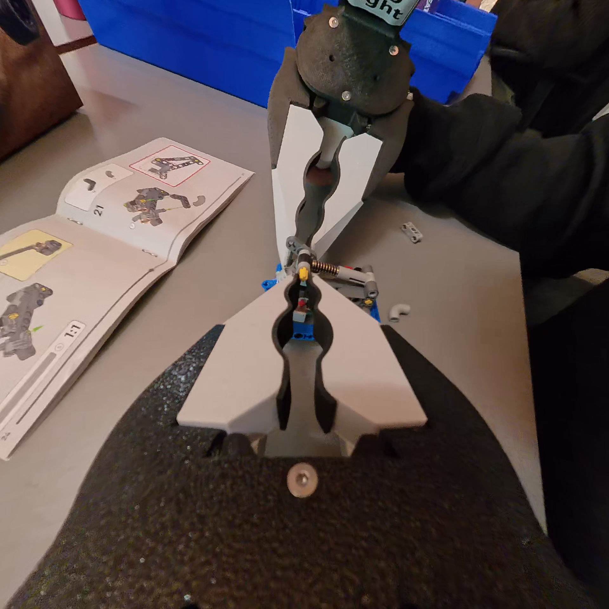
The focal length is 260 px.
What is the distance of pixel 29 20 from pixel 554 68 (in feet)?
3.412

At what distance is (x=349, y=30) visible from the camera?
0.156 metres

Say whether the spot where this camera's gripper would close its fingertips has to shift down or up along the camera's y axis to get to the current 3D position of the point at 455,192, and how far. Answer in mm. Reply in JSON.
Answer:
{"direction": "up", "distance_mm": 100}

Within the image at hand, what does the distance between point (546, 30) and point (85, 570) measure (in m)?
1.095

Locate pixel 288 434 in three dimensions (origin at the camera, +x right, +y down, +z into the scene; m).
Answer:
(-0.009, 0.077, 0.151)

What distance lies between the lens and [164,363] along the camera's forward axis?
15.9cm

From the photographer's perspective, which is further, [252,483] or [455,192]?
[455,192]

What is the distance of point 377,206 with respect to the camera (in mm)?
269

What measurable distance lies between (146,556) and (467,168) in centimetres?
30.7

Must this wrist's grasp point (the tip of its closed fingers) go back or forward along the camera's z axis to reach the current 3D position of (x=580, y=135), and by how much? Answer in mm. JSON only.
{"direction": "forward", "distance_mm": 83}

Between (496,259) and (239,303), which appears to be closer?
(239,303)

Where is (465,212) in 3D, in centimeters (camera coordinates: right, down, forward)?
(17.1, -9.8, 27.1)

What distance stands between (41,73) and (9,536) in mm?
335

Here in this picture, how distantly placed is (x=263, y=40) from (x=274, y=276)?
26.5 centimetres

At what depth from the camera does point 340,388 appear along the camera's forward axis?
7.3cm

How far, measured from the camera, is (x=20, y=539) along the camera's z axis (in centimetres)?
11.3

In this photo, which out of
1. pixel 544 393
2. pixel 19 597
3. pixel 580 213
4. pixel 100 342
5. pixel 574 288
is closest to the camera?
pixel 19 597

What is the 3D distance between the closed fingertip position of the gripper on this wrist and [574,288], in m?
0.348

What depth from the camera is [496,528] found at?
0.044 meters

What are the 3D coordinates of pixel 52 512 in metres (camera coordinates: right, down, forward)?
(-0.117, 0.097, 0.119)

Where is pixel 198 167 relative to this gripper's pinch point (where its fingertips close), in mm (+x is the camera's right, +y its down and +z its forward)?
(-104, -118, 96)

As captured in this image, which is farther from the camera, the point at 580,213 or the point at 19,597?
the point at 580,213

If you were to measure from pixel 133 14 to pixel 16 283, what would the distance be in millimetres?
349

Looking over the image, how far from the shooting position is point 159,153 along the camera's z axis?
0.810 feet

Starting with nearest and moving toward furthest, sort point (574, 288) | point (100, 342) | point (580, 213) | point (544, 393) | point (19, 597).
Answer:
point (19, 597), point (100, 342), point (544, 393), point (580, 213), point (574, 288)

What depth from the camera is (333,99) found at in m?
0.160

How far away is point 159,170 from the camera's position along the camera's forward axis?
0.232 metres
